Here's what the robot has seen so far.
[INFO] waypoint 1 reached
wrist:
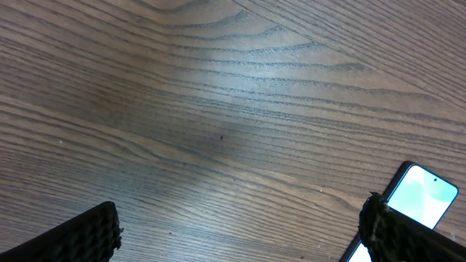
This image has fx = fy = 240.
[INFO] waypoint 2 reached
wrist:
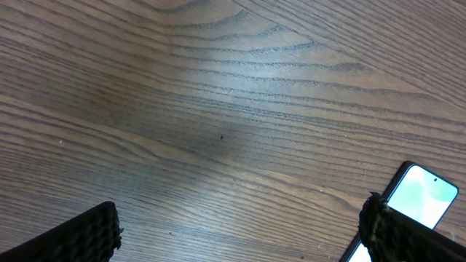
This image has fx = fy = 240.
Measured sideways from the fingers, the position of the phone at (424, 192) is 198 mm to the right.
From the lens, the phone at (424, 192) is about 244 mm away.
